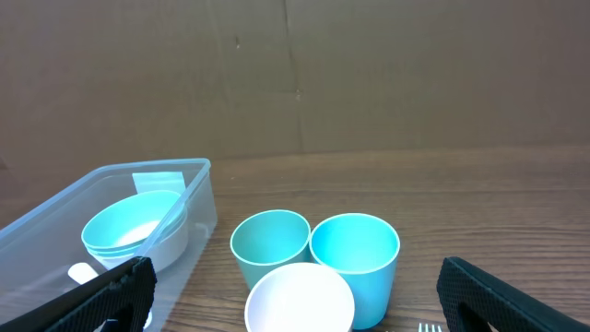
In the photo, the container @ [41, 245] appears, relative to the white cup @ [300, 298], more to the left.
The displacement taking the teal cup @ [355, 239] to the white cup @ [300, 298], expressed in the camera's left/right, up/down and forward/back, is 2.2 inches to the left, 1.0 inches down and 2.8 inches back.
Pushing the container @ [41, 245] to the white cup @ [300, 298] moves it, in depth from the camera, closer
